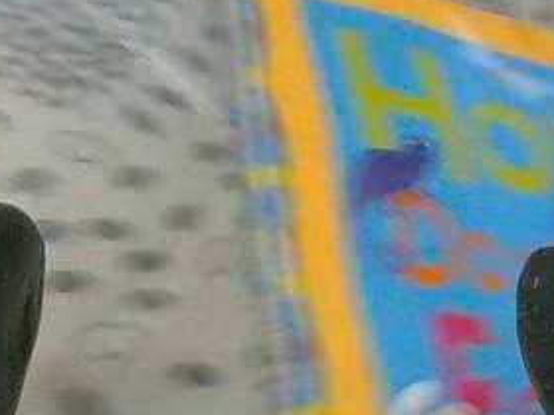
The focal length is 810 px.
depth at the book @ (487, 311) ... 191mm.
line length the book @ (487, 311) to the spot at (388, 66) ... 72mm.
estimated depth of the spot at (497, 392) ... 180mm.
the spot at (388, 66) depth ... 220mm.
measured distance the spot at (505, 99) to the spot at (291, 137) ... 79mm.
